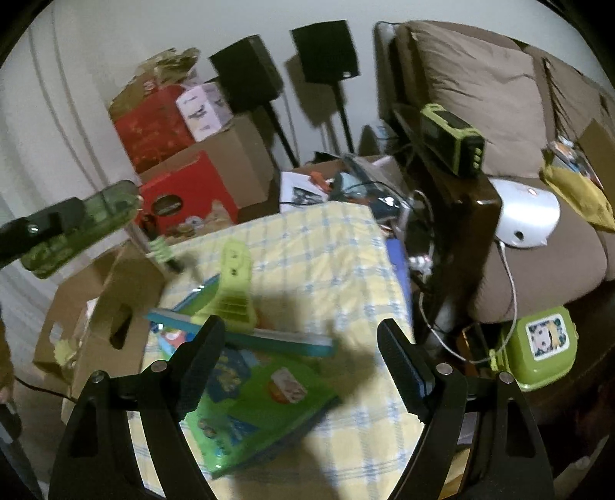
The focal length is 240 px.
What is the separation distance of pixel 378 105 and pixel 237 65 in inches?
23.81

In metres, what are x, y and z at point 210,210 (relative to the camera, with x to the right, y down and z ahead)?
(-0.260, -0.127, 0.632)

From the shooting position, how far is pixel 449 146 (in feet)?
1.012

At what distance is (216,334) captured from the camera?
9.8 centimetres

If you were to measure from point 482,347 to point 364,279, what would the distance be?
24.05 inches

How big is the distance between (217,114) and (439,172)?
585 mm

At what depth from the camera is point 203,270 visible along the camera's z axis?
1.057 ft

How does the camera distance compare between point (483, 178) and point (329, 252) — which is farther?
point (483, 178)

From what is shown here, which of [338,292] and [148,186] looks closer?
[338,292]

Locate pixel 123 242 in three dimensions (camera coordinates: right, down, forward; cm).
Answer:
(-25.8, -1.8, 27.3)

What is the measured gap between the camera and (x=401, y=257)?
0.852 ft

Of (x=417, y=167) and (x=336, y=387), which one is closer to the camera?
(x=336, y=387)

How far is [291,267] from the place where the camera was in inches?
10.93

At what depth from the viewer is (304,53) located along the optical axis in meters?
0.561

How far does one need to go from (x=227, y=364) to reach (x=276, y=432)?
0.080 m

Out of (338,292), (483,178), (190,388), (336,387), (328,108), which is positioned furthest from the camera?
(328,108)

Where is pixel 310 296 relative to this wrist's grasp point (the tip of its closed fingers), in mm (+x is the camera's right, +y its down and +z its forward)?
(8, 7, 114)

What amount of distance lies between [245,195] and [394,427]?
0.695 meters

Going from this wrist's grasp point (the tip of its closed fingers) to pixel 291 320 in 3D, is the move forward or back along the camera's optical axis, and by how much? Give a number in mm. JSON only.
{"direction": "forward", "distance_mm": 101}

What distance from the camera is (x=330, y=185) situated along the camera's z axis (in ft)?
2.089

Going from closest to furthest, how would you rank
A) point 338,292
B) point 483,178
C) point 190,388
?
point 190,388 → point 338,292 → point 483,178

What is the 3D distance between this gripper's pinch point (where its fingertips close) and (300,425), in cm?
9.6

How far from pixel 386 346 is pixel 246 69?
710mm

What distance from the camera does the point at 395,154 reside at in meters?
0.642

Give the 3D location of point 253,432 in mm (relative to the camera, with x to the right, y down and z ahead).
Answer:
(-39, 142, 148)

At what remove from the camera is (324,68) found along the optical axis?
0.575m

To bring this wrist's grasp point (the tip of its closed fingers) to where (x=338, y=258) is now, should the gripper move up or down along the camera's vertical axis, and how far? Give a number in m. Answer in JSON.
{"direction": "up", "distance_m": 0.033}
